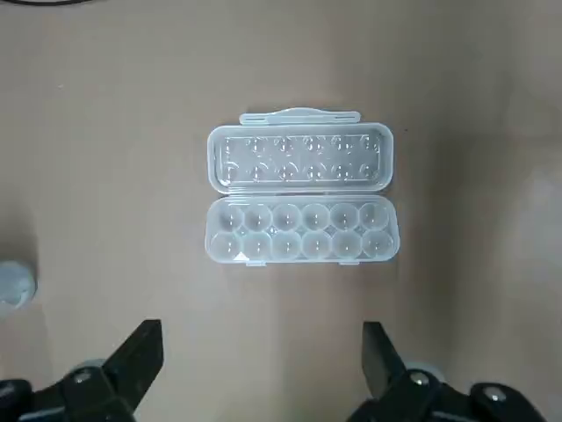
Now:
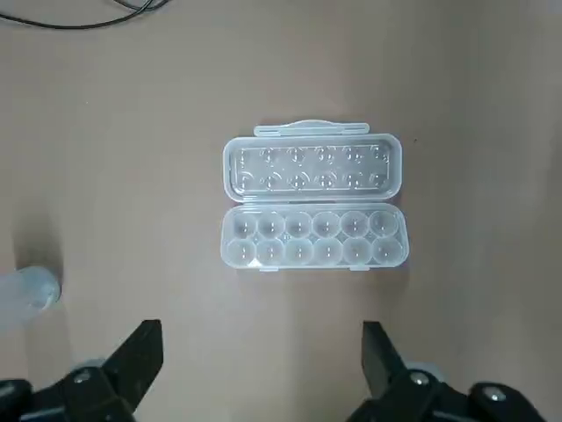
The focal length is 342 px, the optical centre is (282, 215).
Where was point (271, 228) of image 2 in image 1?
[258, 220]
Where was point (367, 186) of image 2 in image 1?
[357, 178]
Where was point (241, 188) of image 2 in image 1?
[227, 179]
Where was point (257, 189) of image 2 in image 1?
[243, 180]
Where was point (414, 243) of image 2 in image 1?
[405, 237]
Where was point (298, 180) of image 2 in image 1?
[285, 171]
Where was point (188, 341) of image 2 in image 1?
[172, 338]
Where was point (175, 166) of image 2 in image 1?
[156, 156]
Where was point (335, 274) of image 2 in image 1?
[324, 268]
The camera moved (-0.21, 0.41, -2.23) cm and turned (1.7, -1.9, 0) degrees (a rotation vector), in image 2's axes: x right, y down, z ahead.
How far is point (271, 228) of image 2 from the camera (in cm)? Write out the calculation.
Match in image 1: (258, 220)
Lens distortion: small
Without the rotation = (258, 220) rotated by (-1.7, 1.9, 0) degrees = (269, 230)
Parallax in x = 269 − 271 = -2 px, too small to triangulate
Depth by eye ≈ 59.7 cm
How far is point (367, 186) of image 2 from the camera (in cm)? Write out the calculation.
Match in image 1: (357, 178)
Lens distortion: small
Without the rotation = (357, 178) rotated by (-1.7, 1.9, 0) degrees = (369, 188)
Parallax in x = 369 − 367 = 2 px, too small to triangulate
Depth by eye ≈ 59.5 cm
